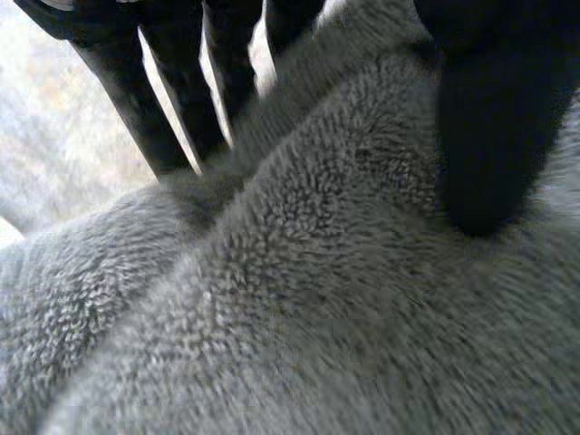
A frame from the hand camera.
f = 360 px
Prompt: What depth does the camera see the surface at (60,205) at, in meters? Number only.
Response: 0.49

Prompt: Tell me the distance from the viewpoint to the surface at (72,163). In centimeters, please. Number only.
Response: 49

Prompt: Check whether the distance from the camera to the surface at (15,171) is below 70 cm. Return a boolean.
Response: true

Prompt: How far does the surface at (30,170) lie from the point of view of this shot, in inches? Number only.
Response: 19

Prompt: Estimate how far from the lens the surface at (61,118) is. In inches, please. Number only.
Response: 19

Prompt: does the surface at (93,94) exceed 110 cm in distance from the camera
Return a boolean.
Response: false

